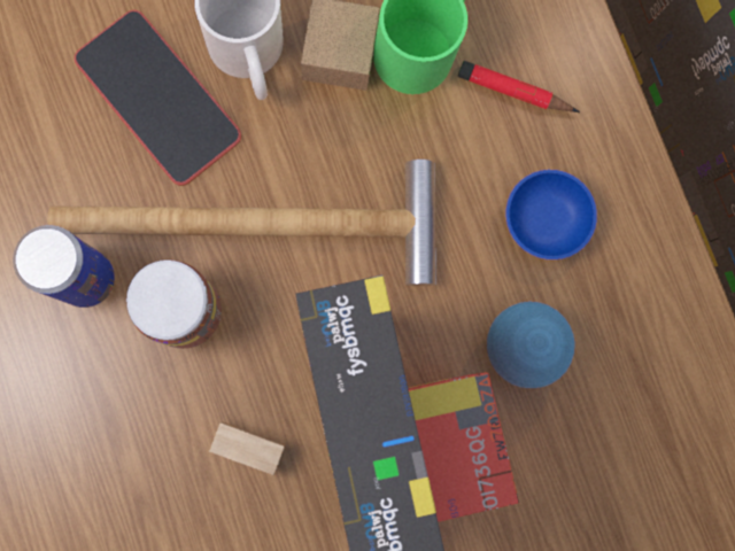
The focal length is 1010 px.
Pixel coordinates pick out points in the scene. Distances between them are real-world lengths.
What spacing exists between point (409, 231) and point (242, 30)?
242 mm

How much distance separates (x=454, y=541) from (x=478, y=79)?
1.353 ft

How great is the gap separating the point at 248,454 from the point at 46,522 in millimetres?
189

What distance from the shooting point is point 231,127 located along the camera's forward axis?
2.984 feet

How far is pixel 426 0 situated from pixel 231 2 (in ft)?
0.583

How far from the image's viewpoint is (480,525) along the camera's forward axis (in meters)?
0.887

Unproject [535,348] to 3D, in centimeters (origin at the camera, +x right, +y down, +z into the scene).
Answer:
(13.8, 6.0, 83.4)

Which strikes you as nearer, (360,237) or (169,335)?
(169,335)

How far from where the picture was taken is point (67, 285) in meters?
0.764

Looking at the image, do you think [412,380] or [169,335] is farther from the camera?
[412,380]

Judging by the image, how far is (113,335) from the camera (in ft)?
2.921

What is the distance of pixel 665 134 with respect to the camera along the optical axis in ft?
4.466

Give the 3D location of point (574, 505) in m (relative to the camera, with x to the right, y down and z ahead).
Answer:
(0.182, 0.202, 0.894)

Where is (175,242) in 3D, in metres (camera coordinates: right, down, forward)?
(-0.173, -0.029, 0.903)

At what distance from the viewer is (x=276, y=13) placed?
0.836m

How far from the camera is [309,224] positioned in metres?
0.886

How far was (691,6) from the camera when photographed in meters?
1.171

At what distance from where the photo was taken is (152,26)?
917 mm

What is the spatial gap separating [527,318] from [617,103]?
23.7cm

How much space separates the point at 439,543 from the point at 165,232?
41.2cm
